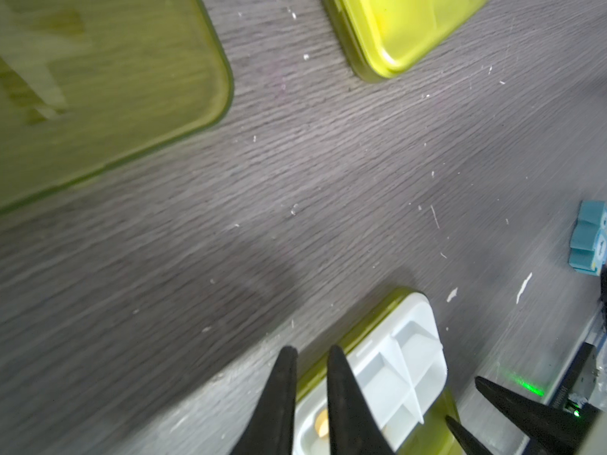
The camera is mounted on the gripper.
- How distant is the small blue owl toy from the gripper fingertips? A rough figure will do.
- around 35 cm
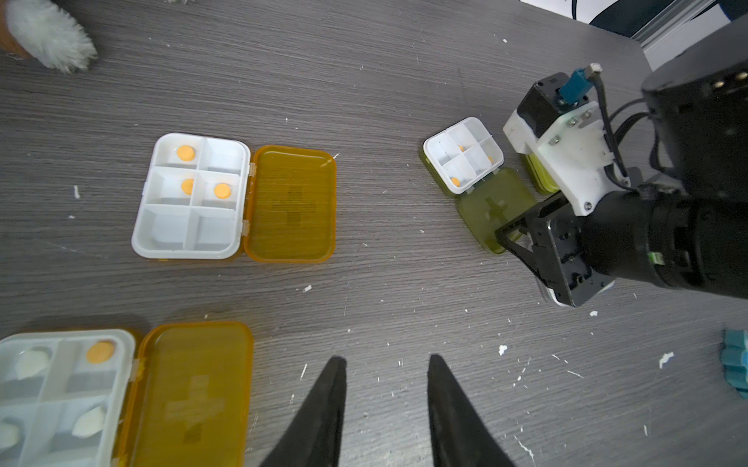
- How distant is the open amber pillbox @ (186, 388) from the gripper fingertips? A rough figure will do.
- around 15 cm
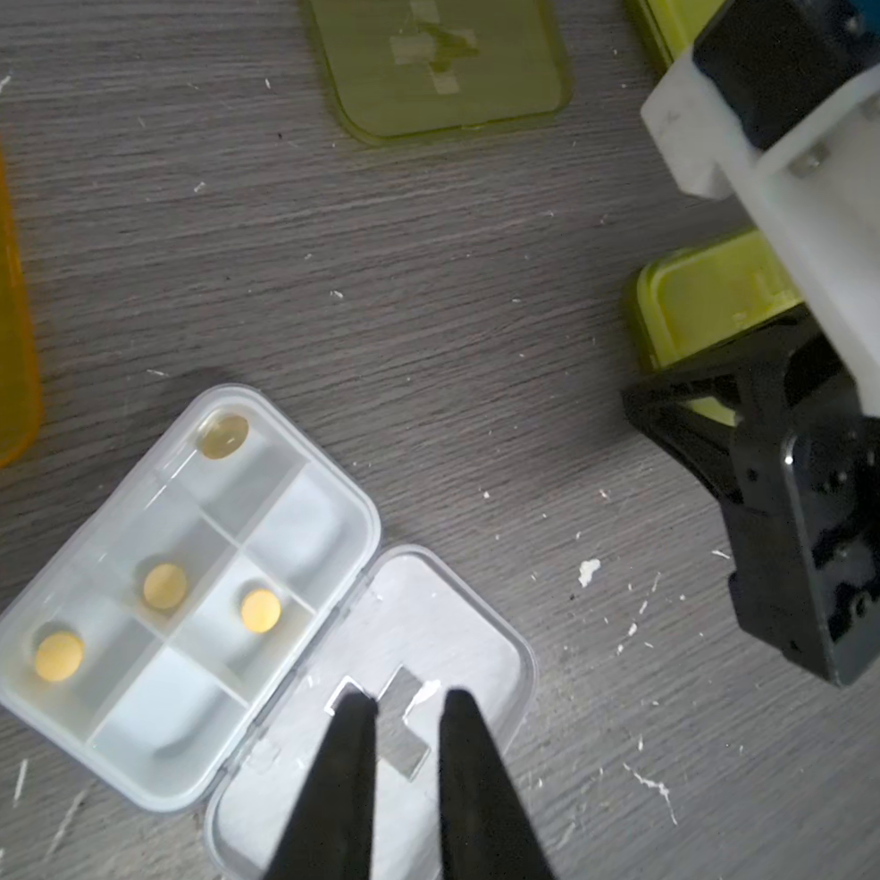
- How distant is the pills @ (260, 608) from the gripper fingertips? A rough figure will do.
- around 9 cm
